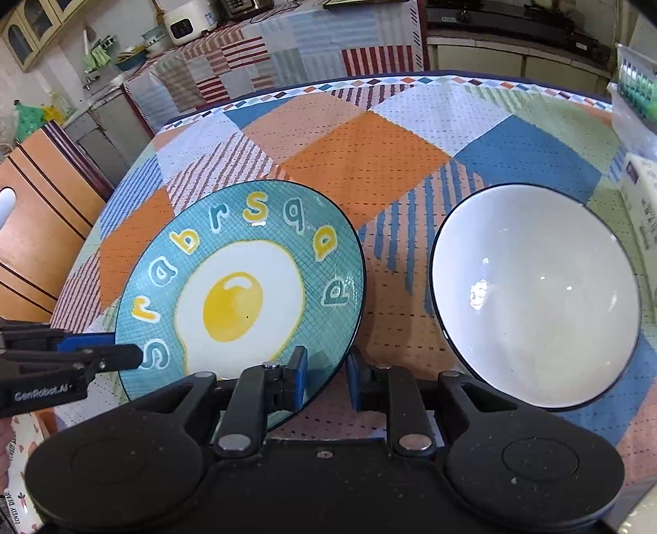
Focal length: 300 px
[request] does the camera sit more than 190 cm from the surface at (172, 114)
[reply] No
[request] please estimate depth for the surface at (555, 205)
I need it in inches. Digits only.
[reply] 5.1
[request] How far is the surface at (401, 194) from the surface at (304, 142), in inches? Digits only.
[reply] 5.2
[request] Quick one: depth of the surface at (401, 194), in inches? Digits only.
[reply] 9.1
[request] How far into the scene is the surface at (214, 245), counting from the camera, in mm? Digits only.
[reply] 245
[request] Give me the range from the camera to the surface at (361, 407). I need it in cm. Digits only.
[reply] 9.6
